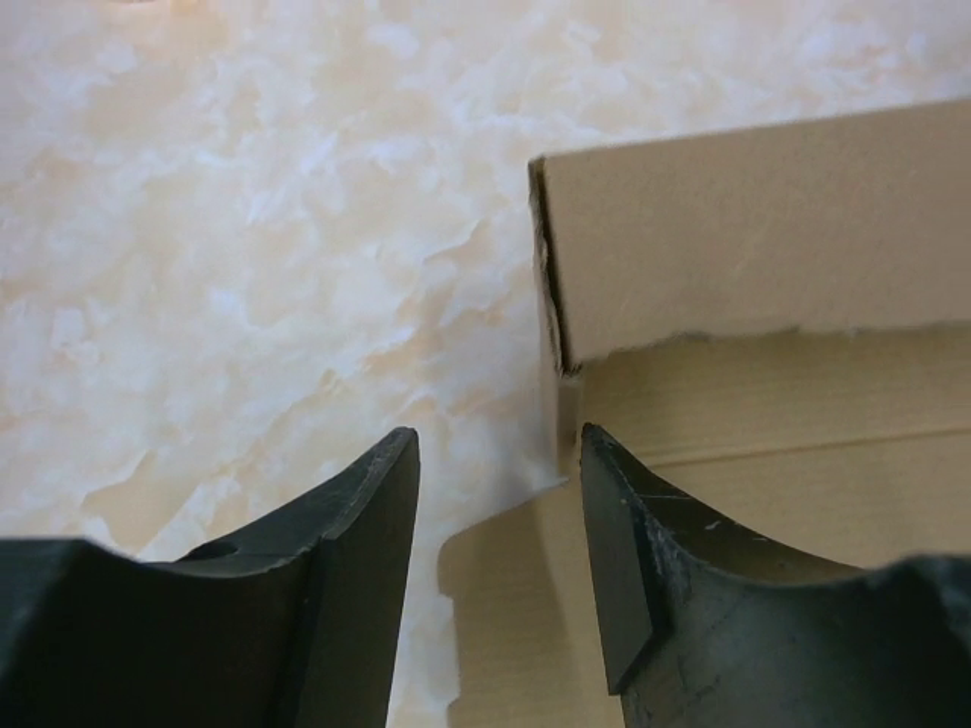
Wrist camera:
Prompt: Relative to the gripper, how far over to the left or right is the box at (756,302) in centimetres? Roughly is fine.
Response: 5 cm right

